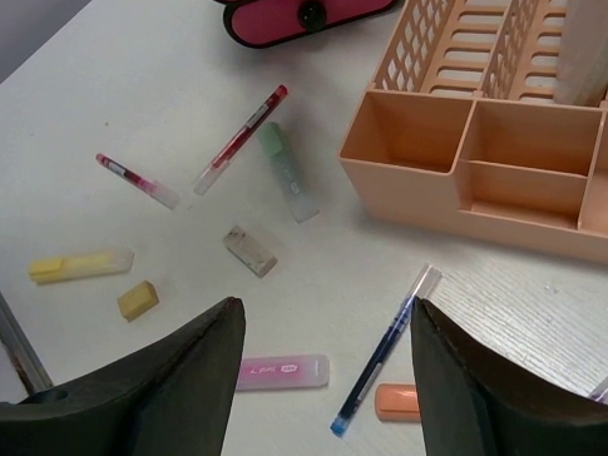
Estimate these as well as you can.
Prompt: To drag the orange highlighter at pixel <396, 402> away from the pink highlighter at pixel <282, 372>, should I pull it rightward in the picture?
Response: Yes.

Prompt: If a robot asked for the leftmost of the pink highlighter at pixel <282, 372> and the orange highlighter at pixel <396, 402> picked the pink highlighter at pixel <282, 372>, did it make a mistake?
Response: No.

